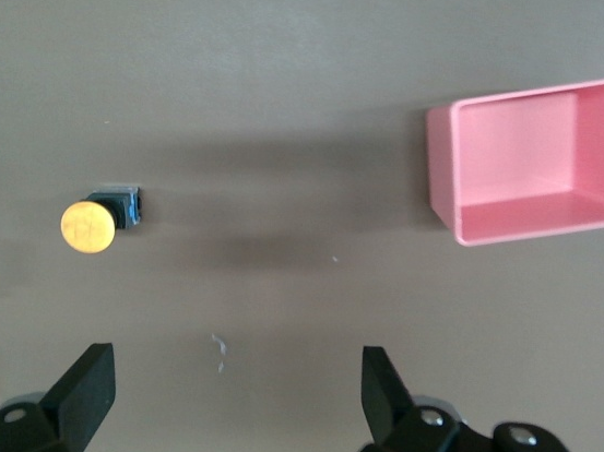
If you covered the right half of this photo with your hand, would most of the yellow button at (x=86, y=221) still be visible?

yes

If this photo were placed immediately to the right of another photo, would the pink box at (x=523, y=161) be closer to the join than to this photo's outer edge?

no

